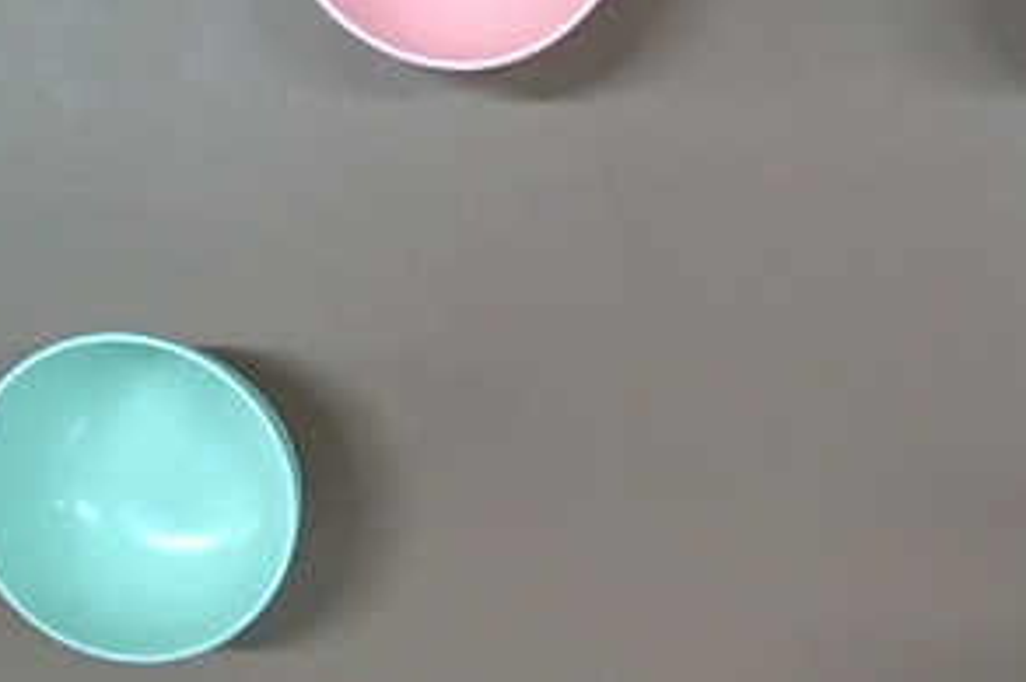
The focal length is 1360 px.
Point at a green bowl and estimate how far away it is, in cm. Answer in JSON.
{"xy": [127, 470], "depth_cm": 58.0}
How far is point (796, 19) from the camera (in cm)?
55.0
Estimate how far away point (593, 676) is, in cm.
60.2
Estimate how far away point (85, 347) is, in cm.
53.2
